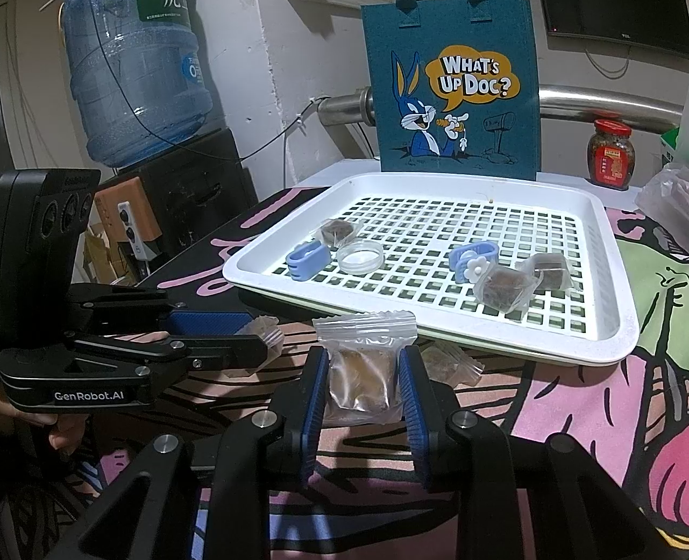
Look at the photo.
The actual distance between the surface at (148, 368) and the surface at (321, 461) is close to 98mm.
Compared with the surface at (435, 517), the surface at (498, 396) is farther from the lens by 47mm.
Of the surface at (148, 368) and the surface at (321, 461), the camera is closer to the surface at (148, 368).
The surface at (83, 330) appears at a camera distance of 139mm.
